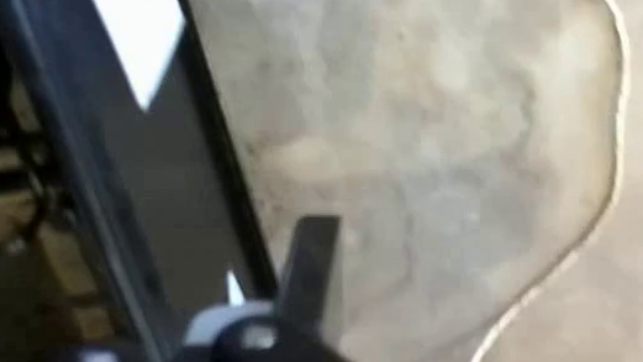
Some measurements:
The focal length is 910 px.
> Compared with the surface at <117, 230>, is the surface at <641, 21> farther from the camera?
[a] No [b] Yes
b
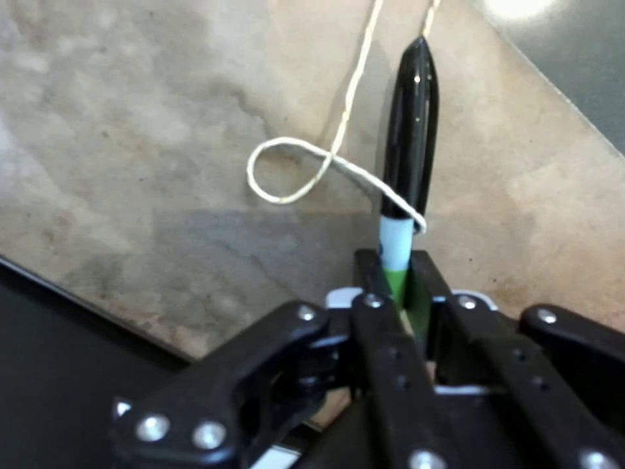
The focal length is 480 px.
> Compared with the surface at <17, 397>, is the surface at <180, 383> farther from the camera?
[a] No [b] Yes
a
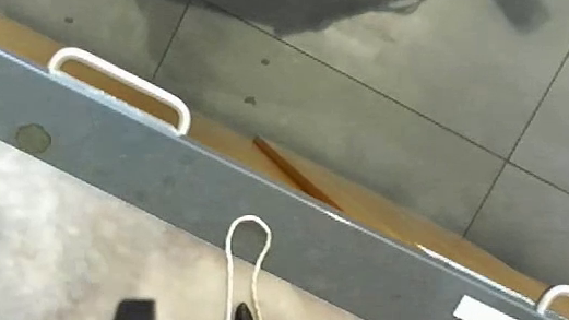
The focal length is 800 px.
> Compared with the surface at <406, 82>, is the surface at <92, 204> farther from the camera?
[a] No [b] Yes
a
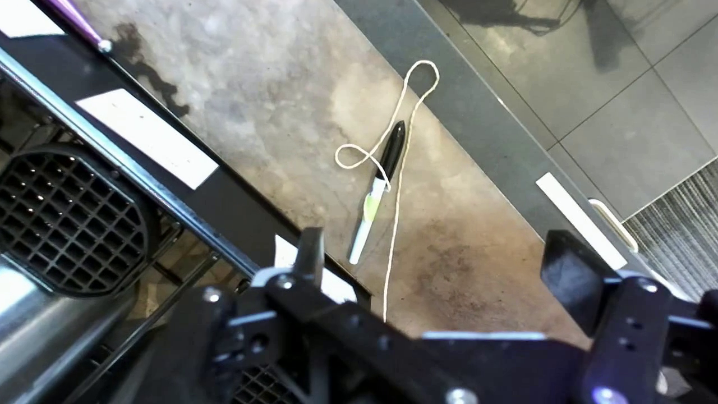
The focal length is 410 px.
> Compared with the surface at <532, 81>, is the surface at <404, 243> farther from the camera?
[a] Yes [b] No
b
